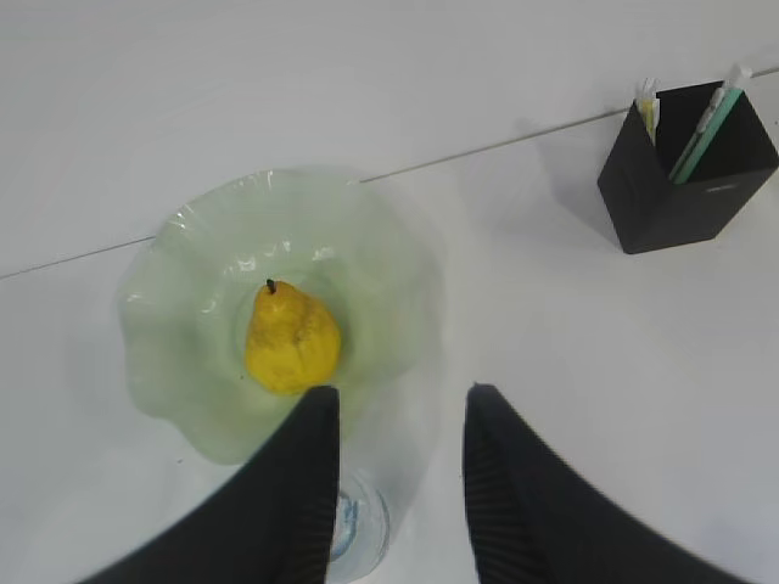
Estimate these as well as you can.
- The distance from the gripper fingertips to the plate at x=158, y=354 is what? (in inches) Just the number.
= 13.6
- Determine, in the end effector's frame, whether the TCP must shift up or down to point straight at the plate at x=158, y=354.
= down
